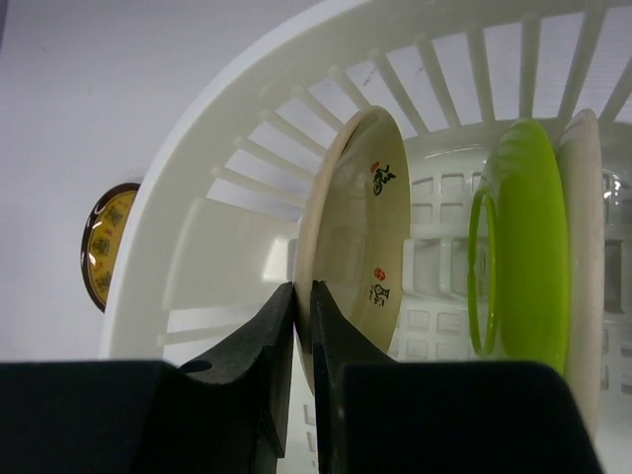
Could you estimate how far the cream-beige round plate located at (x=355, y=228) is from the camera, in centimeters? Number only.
17.6
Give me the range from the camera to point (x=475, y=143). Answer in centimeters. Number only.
27.4
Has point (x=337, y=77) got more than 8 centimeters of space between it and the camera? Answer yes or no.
yes
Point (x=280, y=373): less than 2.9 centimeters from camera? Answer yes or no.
no
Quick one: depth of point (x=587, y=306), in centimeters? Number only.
12.5
